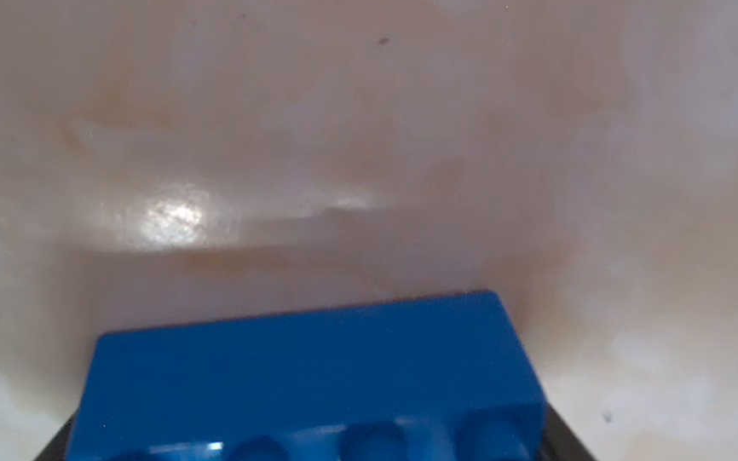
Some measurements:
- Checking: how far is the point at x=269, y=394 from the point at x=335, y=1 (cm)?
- approximately 5.1 cm
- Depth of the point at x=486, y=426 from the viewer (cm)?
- approximately 8.5 cm
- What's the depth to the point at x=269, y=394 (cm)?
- approximately 8.3 cm
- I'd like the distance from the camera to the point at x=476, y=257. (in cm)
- approximately 9.6 cm
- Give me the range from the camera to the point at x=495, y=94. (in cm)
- approximately 8.0 cm
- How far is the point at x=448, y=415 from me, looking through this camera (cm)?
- approximately 8.3 cm
